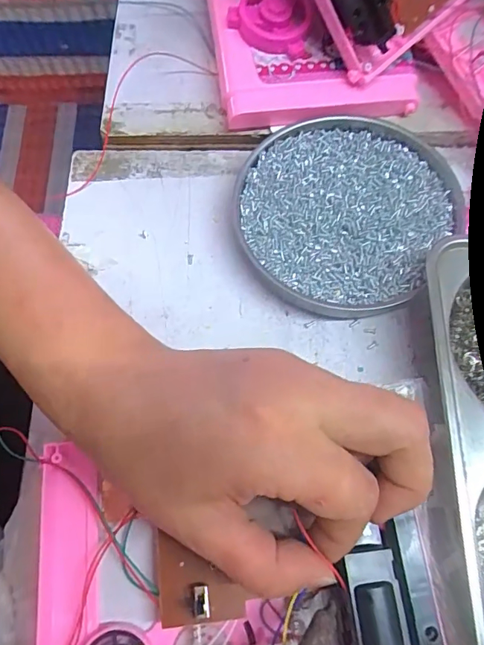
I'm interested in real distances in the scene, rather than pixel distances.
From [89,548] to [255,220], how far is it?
0.198 meters

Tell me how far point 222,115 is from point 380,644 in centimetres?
31.1

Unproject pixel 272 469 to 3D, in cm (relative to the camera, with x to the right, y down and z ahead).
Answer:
(1.0, 4.7, 15.0)

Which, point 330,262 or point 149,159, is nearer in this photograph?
point 330,262

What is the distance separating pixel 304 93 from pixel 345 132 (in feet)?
0.118

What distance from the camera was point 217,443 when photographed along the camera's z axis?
5.98 inches

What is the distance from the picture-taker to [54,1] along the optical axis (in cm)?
96.7

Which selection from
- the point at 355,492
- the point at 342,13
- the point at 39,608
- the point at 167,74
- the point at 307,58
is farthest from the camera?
the point at 167,74

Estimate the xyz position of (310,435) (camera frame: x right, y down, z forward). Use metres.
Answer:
(0.022, 0.037, 0.154)

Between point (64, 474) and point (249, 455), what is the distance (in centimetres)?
10.9

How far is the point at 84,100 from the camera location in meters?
1.192

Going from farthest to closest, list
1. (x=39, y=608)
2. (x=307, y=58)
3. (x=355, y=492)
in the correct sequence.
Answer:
(x=307, y=58) > (x=39, y=608) > (x=355, y=492)

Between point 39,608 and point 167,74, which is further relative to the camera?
point 167,74

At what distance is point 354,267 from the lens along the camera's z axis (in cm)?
28.3

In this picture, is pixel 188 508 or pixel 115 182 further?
pixel 115 182

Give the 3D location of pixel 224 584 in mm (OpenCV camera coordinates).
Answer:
(-7, 111, 200)

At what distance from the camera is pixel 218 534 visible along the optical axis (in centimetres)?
16.8

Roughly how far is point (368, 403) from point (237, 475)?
0.051m

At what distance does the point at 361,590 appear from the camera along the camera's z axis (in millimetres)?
172

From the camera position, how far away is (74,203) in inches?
12.52

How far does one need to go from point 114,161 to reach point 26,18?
941 mm

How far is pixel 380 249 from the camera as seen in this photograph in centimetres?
28.5

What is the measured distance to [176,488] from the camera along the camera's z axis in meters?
0.158
